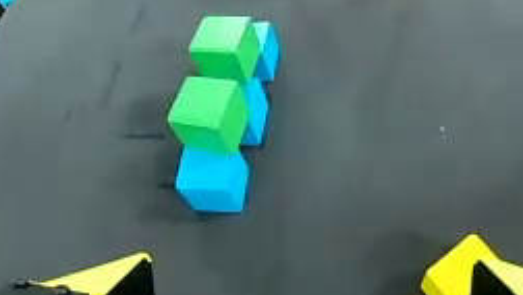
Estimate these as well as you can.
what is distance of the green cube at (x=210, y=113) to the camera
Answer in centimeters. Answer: approximately 21 cm
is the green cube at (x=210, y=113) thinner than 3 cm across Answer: nope
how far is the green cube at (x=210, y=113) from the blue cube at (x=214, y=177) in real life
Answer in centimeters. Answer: approximately 4 cm
